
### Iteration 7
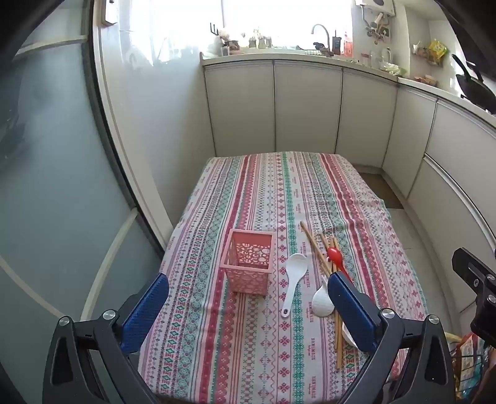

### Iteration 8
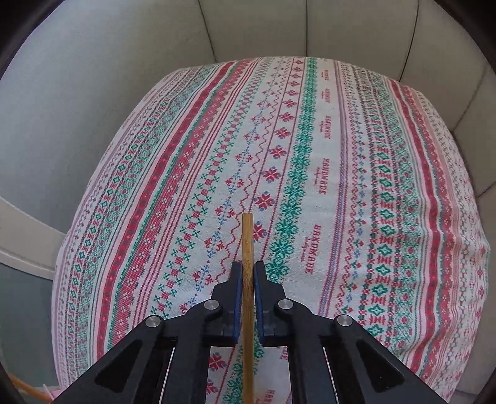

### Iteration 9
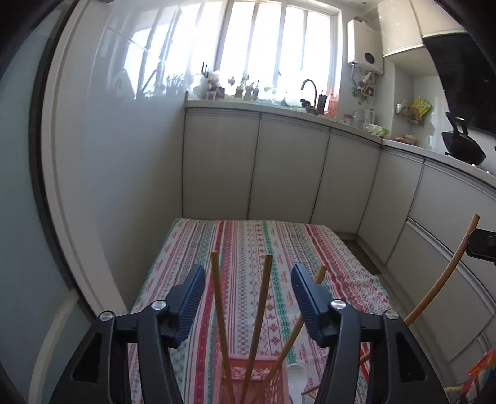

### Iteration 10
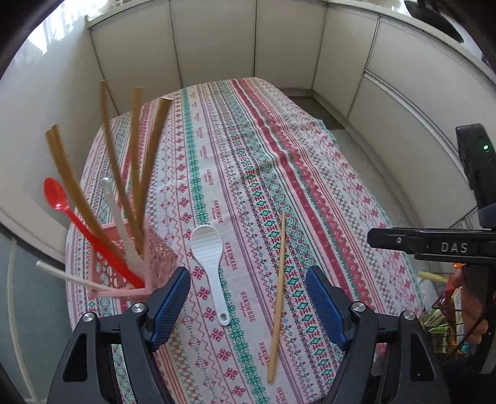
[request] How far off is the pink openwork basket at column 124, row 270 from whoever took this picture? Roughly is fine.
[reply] Maybe 17 centimetres.
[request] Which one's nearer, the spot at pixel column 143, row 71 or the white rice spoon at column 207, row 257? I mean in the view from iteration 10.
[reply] The white rice spoon at column 207, row 257.
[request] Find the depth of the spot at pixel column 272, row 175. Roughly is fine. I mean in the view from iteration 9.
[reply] Close to 104 centimetres.
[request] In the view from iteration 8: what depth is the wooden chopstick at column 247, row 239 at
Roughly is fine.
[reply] Roughly 13 centimetres.
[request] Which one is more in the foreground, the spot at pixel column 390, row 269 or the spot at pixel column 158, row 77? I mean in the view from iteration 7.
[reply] The spot at pixel column 390, row 269 is nearer.
